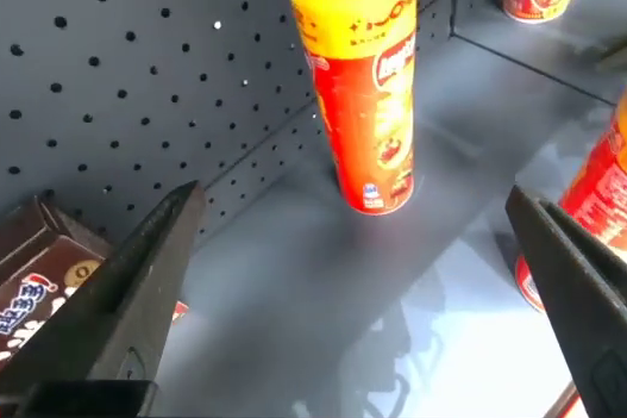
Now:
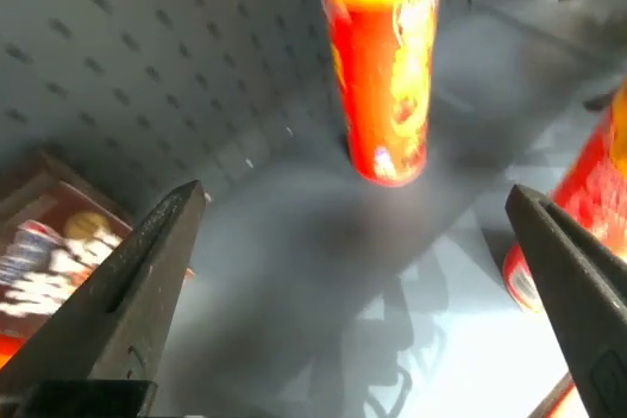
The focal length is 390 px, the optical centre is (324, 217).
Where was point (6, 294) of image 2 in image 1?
[8, 344]
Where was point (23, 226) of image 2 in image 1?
[25, 280]
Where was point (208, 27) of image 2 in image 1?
[198, 75]
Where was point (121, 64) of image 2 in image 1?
[115, 116]
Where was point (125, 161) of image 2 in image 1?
[121, 204]
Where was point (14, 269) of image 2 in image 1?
[16, 320]
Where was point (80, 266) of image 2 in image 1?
hidden
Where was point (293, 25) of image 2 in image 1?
[280, 66]
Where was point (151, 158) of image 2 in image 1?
[146, 200]
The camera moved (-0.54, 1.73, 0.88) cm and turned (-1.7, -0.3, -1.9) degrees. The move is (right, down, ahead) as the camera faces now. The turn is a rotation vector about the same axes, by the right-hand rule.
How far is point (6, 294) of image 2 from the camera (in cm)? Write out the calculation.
Same point in image 1: (8, 344)
Lens distortion: small
With the camera's turn undone = (8, 344) rotated by (1.7, 0.3, 1.9) degrees = (10, 320)
Parallax in y = 320 - 294 = 26 px
Pixels from centre = 320 - 217 = 103 px
Depth = (focal length · move down - pixels from centre · move ahead) / parallax = (390 · 1.73 - 103 · 0.88) / 26 = (674.7 - 90.64) / 26 = 584.06 / 26 = 22.5 cm
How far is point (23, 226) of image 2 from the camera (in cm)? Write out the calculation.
Same point in image 1: (25, 280)
Lens distortion: small
With the camera's turn undone = (25, 280) rotated by (1.7, 0.3, 1.9) degrees = (28, 258)
Parallax in y = 258 - 226 = 32 px
Pixels from centre = 258 - 217 = 41 px
Depth = (focal length · move down - pixels from centre · move ahead) / parallax = (390 · 1.73 - 41 · 0.88) / 32 = (674.7 - 36.08) / 32 = 638.62 / 32 = 20.0 cm
